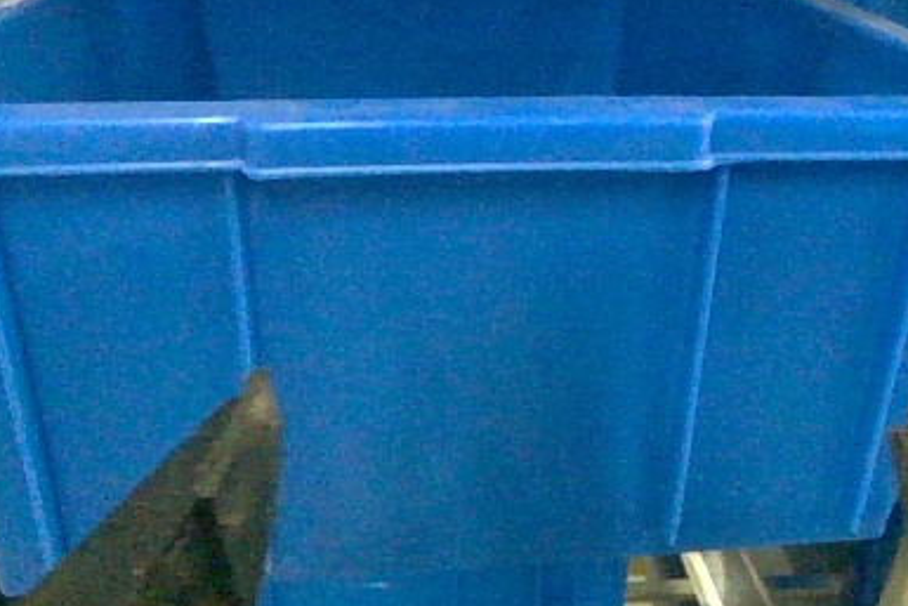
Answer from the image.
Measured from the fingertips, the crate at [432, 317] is 179 mm away.
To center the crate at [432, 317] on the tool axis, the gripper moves 27 mm left and 93 mm down.
